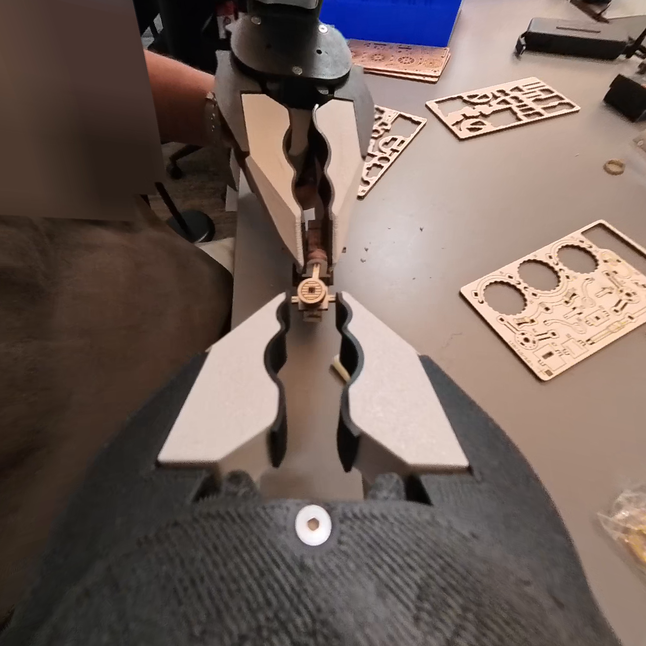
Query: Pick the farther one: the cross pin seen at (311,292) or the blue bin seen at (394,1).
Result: The blue bin.
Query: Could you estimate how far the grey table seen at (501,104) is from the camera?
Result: 389 millimeters.
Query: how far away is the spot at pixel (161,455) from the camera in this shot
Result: 64 millimeters.
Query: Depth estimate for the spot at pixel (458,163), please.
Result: 337 millimeters.
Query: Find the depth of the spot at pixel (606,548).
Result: 171 millimeters.
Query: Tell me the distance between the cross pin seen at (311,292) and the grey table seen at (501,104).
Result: 433 millimeters.
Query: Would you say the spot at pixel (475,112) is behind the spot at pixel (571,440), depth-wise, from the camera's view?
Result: Yep.
